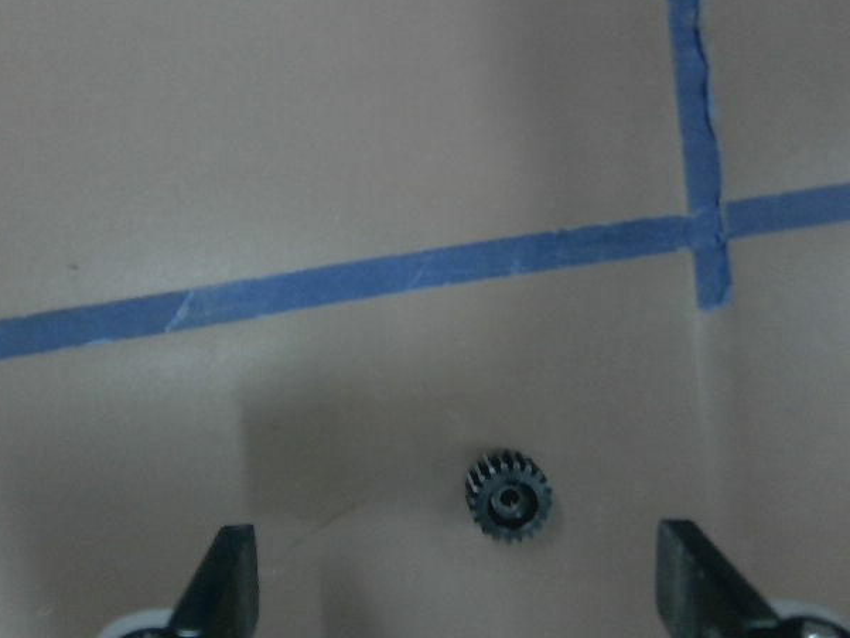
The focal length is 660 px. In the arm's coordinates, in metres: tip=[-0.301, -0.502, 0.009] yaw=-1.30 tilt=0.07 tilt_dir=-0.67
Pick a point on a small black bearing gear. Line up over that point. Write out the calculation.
Small black bearing gear: pixel (508, 493)
Spot straight below the gripper: (443, 507)
Offset right in the image ≈ 0.017 m
Offset up in the image ≈ 0.004 m
Image right, in the arm's axes = (cos(yaw), sin(yaw)) = (cos(-1.30), sin(-1.30)) = (0.267, -0.964)
Image up, in the arm's axes = (-sin(yaw), cos(yaw)) = (0.964, 0.267)
Move = offset right × image right + offset up × image up = 0.017 × (0.267, -0.964) + 0.004 × (0.964, 0.267) = (0.008, -0.015) m
Goal = tip + move = (-0.301, -0.502) + (0.008, -0.015) = (-0.293, -0.517) m
Length of the move = √(0.008² + (-0.015)²) = 0.017 m
Lined up before moving (within 0.02 m)? 0.017 < 0.02, so yes
